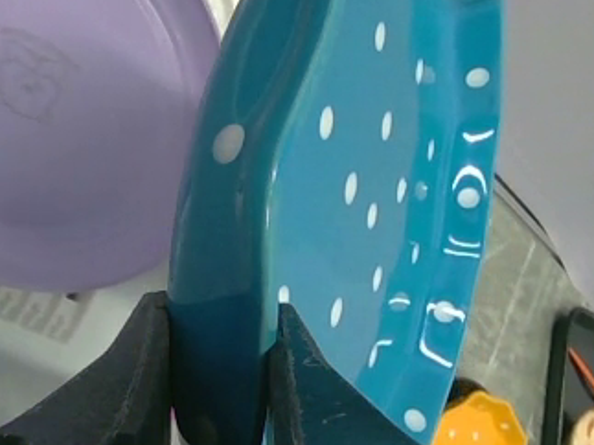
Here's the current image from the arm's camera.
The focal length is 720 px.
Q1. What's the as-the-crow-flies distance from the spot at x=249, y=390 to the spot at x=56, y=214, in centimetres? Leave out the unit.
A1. 25.3

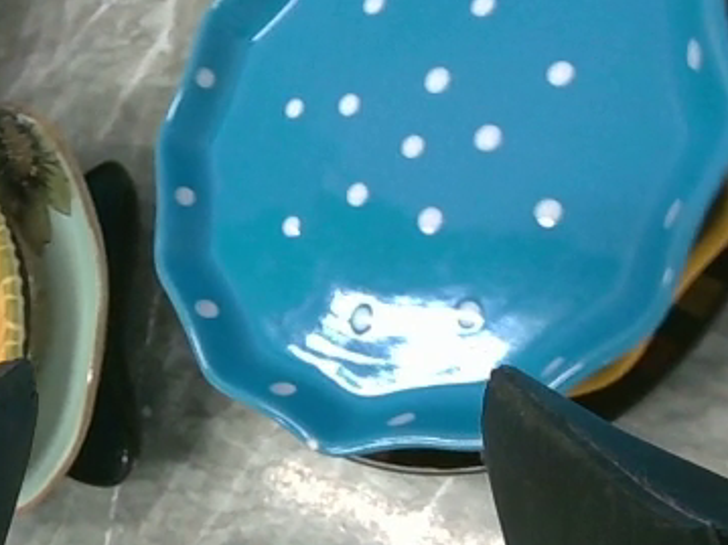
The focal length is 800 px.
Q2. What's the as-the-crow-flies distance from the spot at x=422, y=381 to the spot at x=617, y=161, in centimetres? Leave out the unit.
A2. 8.3

